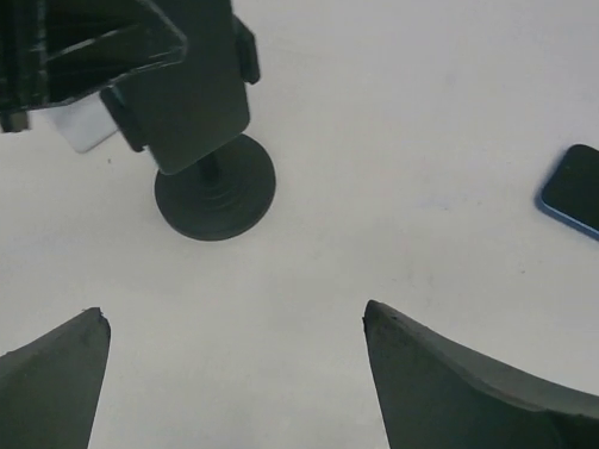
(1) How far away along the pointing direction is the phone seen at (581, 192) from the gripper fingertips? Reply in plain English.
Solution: 0.198 m.
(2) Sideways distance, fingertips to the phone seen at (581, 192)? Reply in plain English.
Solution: Around 0.277 m to the right.
